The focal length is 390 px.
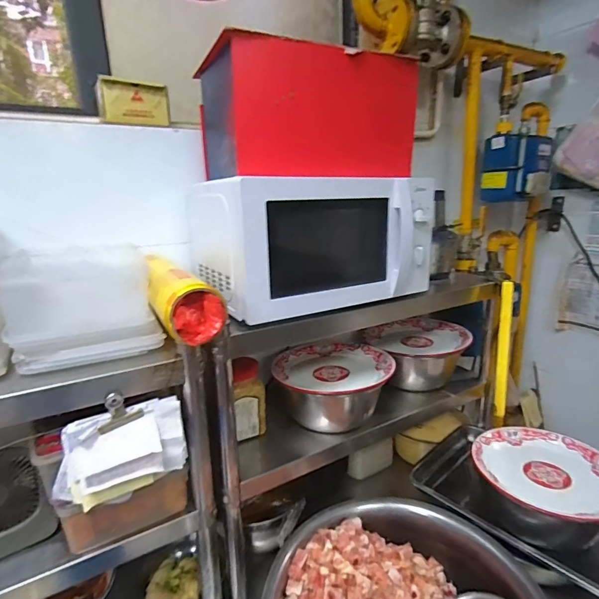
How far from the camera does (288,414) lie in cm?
94.0

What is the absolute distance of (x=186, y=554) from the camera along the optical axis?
33.65 inches

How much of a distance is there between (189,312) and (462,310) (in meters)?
1.046

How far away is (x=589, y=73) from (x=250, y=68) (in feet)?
4.168

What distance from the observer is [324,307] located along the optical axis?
725 millimetres

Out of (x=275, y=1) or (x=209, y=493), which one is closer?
(x=209, y=493)

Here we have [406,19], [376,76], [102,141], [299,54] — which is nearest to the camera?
[299,54]

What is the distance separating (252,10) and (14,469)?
1.124 m

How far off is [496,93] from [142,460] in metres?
1.409

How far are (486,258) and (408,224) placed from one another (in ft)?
2.263

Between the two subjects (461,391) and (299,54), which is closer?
(299,54)

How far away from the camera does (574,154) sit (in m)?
1.284

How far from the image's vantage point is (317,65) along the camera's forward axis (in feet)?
2.203

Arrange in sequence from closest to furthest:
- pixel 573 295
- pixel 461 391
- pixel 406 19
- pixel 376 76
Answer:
pixel 376 76 < pixel 406 19 < pixel 461 391 < pixel 573 295

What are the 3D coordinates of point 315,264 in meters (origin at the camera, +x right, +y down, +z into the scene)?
(0.030, -0.064, 0.711)

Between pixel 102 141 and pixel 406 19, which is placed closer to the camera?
pixel 406 19

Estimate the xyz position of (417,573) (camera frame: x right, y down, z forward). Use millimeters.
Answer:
(234, 543, 765)

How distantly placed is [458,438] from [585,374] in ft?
2.270

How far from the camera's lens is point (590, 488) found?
0.786m

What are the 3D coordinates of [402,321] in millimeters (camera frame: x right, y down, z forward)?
(332, 70, 1250)

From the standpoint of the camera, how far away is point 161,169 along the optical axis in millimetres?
1075

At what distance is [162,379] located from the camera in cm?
58.4

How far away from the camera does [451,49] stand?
967 millimetres
